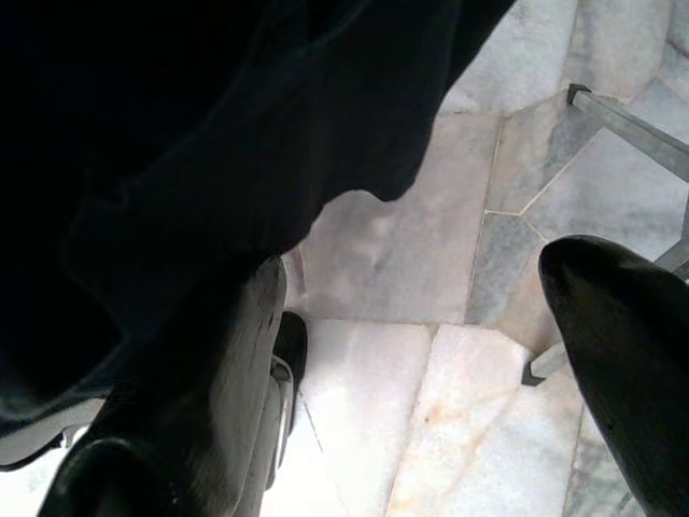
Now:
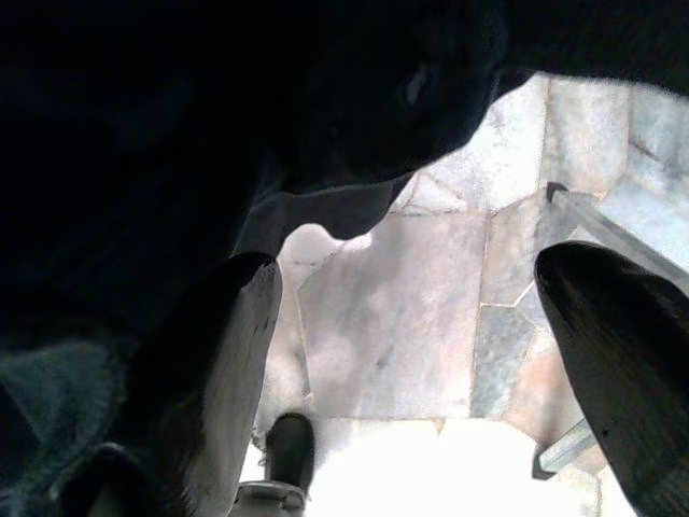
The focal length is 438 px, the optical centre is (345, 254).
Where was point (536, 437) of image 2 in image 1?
[529, 346]
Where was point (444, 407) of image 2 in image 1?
[438, 313]
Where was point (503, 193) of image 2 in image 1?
[520, 93]
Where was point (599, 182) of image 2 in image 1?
[626, 86]
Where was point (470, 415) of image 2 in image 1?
[465, 321]
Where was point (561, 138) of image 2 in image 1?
[591, 34]
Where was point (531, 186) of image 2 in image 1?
[551, 88]
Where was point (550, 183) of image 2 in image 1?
[572, 85]
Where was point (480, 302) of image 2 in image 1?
[485, 209]
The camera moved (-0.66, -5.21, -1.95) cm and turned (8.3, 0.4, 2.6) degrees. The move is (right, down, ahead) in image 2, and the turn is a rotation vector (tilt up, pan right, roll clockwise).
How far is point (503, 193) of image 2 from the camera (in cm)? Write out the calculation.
In image 1: (520, 93)
Lens distortion: small
Corrected for the turn = (520, 93) rotated by (-8.3, -0.4, -2.6) degrees = (503, 155)
Shift in y = 155 − 193 = -38 px
Pixels from centre = 155 − 254 = -99 px
Depth = (focal length × move down − pixels from centre × move ahead) ÷ shift = (438 × (-5.21) − (-99) × (-1.95)) ÷ (-38) = (-2281.98 − 193.05) ÷ (-38) = -2475.03 ÷ (-38) = 65.1 cm
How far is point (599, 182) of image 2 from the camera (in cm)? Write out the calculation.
In image 1: (626, 86)
Lens distortion: small
Corrected for the turn = (626, 86) rotated by (-8.3, -0.4, -2.6) degrees = (603, 144)
Shift in y = 144 − 182 = -38 px
Pixels from centre = 144 − 254 = -110 px
Depth = (focal length × move down − pixels from centre × move ahead) ÷ shift = (438 × (-5.21) − (-110) × (-1.95)) ÷ (-38) = (-2281.98 − 214.5) ÷ (-38) = -2496.48 ÷ (-38) = 65.7 cm
